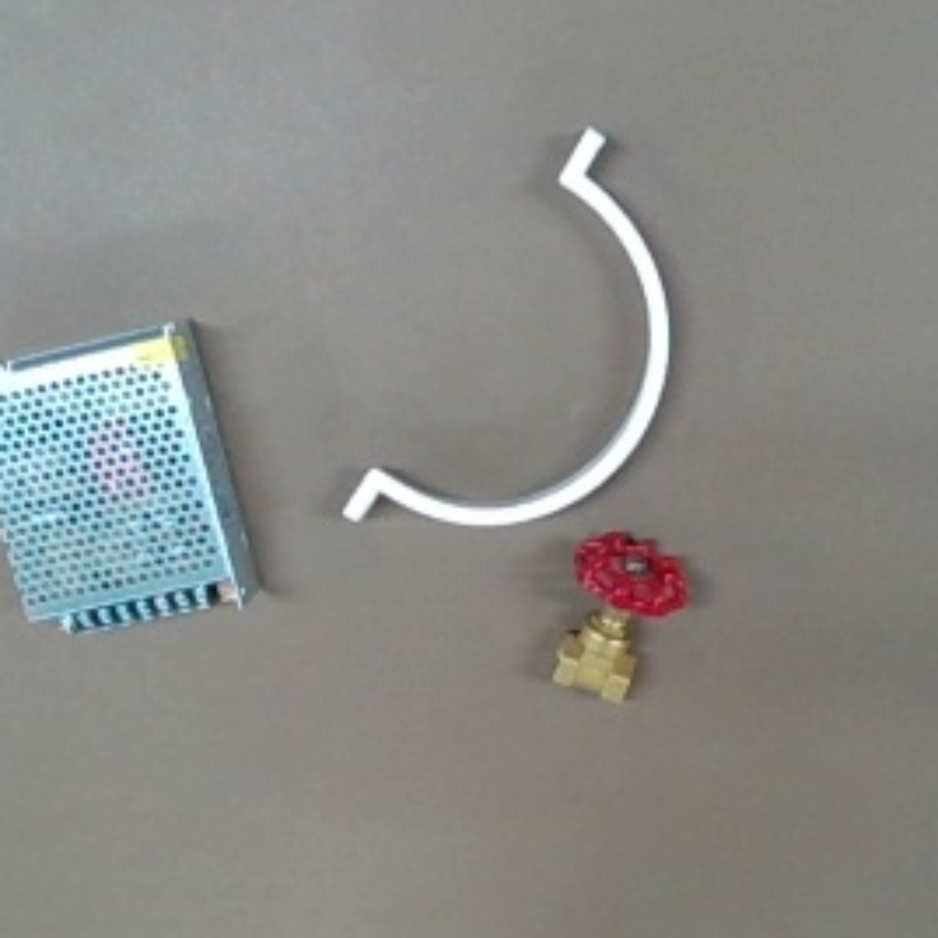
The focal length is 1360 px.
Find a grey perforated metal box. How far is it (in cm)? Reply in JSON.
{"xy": [96, 442], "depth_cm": 58.8}
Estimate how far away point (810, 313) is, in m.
0.595
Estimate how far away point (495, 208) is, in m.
0.593
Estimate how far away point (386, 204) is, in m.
0.595
